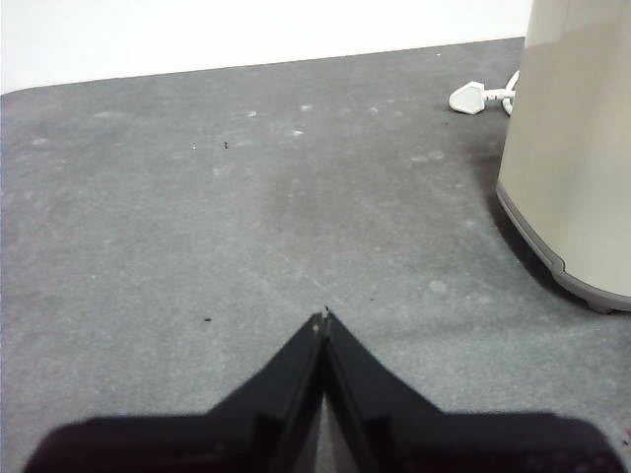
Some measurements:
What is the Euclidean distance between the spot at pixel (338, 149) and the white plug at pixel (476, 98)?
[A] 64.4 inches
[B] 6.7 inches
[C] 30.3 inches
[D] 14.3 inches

B

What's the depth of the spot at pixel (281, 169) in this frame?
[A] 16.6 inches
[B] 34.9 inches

A

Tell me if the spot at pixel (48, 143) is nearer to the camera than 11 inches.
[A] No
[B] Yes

A

